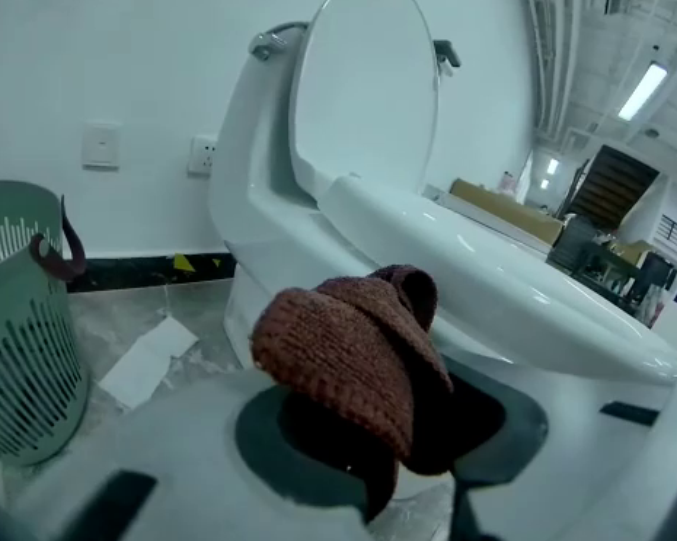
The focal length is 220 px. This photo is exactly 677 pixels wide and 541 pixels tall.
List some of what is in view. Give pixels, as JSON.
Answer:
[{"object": "reddish-brown cloth", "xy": [351, 357]}]

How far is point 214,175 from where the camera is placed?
1.064ft

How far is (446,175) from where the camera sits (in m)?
1.289

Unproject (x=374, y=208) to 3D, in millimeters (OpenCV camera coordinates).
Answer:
(25, -43, 147)

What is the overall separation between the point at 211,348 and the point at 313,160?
471 mm

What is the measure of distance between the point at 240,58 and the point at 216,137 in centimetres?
20.1

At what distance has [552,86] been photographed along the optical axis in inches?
53.26

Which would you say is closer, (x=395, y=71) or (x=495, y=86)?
(x=395, y=71)

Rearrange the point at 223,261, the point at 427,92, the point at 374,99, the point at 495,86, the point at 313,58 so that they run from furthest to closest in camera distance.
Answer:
the point at 495,86 > the point at 223,261 > the point at 427,92 > the point at 374,99 > the point at 313,58

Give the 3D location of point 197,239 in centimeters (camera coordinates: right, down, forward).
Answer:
(-39.8, -7.7, 58.4)

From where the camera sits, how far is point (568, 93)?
1252 millimetres

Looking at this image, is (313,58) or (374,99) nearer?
(313,58)

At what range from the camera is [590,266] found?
2.303m

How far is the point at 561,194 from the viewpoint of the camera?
330.6 cm

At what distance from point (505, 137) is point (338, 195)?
2.741 m

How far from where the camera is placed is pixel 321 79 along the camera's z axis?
0.703 feet

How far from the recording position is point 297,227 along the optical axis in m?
0.179

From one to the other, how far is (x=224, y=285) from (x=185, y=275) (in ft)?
0.397
